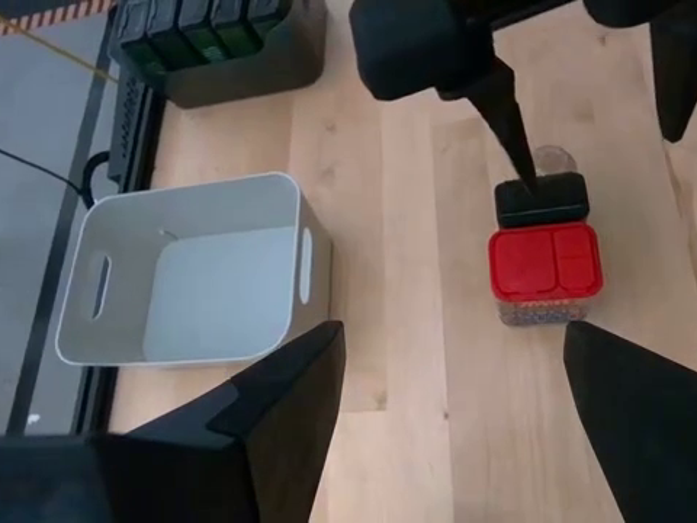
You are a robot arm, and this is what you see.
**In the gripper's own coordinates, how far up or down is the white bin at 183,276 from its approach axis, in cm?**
The TCP, moving up or down in the tool frame to center on the white bin at 183,276, needs to go 10.3 cm down.

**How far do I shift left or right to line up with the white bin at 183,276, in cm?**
The off-center distance of the white bin at 183,276 from the gripper centerline is 22.4 cm left.

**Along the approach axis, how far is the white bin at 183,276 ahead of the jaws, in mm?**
Measured along the approach axis, the fingertips are short of the white bin at 183,276 by 308 mm.

